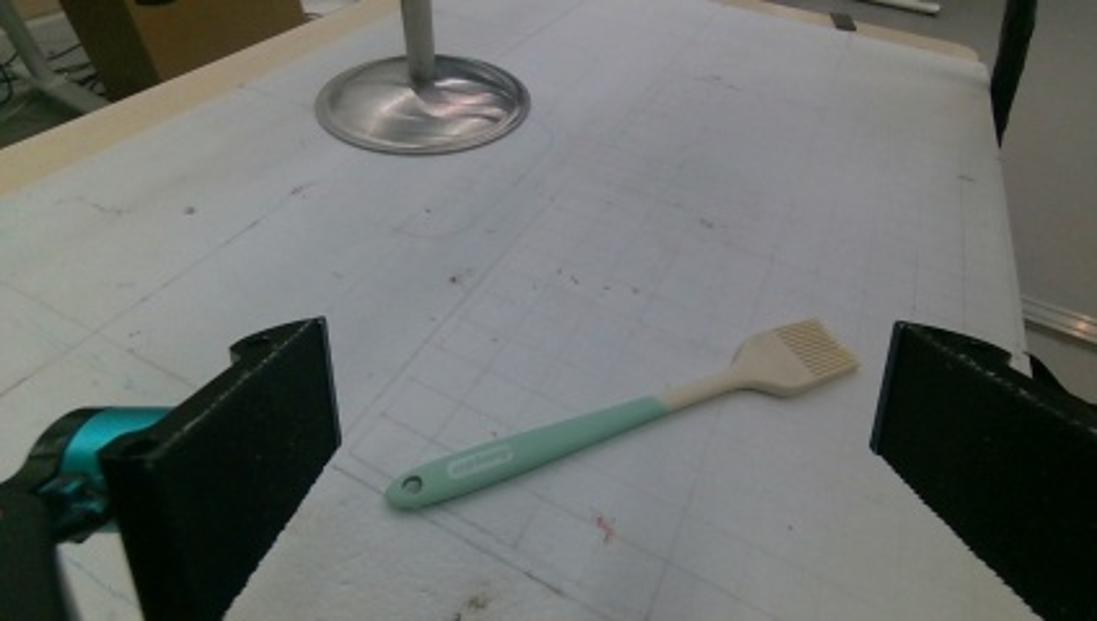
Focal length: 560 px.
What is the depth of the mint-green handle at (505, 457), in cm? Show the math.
True span ≈ 11.1 cm
Opposite edges: (386, 498), (664, 405)
Span in the image = √((664 − 386)² + (498 − 405)²) = 293 px
Depth = focal length × true span / span in the image = 560 × 11.1 / 293 = 21.2 cm
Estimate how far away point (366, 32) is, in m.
0.479
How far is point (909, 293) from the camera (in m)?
0.289
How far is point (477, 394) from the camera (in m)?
0.230
